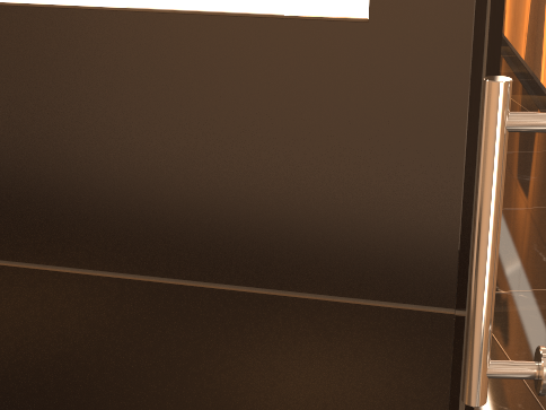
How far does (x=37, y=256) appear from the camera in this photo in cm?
201

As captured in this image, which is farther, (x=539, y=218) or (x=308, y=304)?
(x=308, y=304)

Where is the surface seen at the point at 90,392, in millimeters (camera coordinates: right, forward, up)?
(-377, 2083, -388)

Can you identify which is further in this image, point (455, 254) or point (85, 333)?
point (85, 333)

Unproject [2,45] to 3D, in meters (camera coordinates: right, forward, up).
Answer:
(-0.50, 1.88, 0.29)

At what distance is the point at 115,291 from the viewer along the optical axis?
1.99m

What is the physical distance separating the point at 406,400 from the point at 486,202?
1076 millimetres

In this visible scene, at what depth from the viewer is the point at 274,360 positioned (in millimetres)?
1942

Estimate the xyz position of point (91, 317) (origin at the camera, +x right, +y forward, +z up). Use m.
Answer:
(-0.36, 2.02, -0.23)

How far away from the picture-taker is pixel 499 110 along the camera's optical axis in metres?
0.86

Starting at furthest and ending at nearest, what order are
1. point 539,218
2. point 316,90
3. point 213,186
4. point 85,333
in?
point 85,333 → point 213,186 → point 316,90 → point 539,218

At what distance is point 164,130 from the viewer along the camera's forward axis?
1.85m

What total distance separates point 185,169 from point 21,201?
35 centimetres

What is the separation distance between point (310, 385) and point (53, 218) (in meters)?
0.60

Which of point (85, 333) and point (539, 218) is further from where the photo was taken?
point (85, 333)

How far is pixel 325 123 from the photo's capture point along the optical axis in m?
1.76

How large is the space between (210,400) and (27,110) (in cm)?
67

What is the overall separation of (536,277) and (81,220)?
3.76 ft

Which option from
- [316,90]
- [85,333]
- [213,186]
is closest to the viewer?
[316,90]

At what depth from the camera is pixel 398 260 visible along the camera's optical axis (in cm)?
180

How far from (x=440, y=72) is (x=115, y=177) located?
0.65 metres

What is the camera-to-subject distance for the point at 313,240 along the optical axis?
6.03 feet

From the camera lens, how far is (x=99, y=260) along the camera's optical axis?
1.97m
